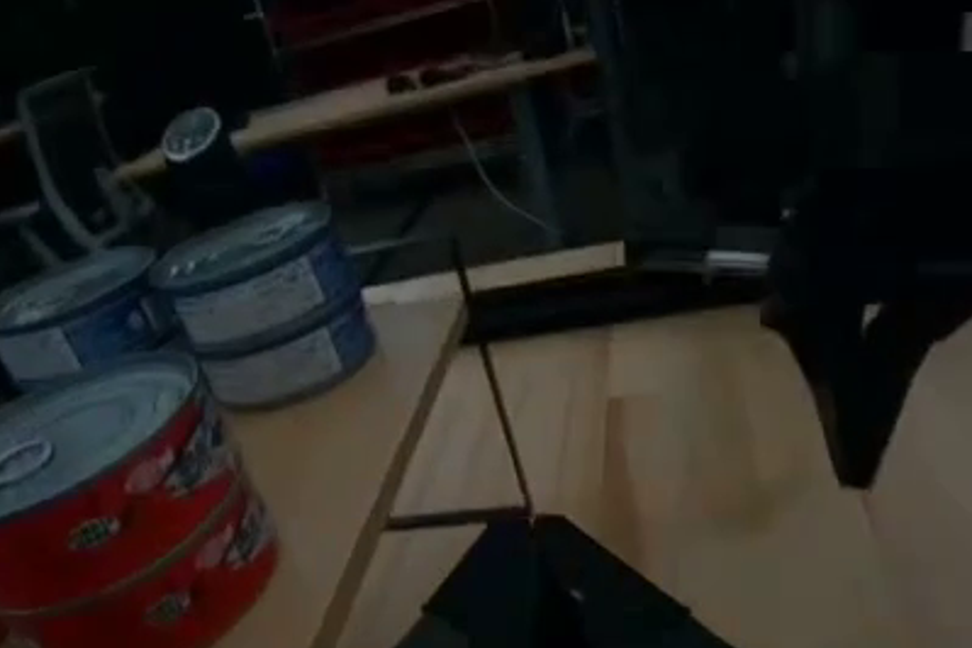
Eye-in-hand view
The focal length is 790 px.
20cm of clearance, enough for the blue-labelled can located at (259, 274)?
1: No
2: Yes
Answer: 2: Yes
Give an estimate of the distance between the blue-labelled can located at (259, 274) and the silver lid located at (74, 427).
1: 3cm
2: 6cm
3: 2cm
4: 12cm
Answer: 4: 12cm
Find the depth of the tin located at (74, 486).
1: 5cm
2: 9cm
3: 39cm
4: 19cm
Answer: 4: 19cm
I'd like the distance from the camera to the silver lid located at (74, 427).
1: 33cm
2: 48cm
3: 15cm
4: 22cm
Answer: 4: 22cm
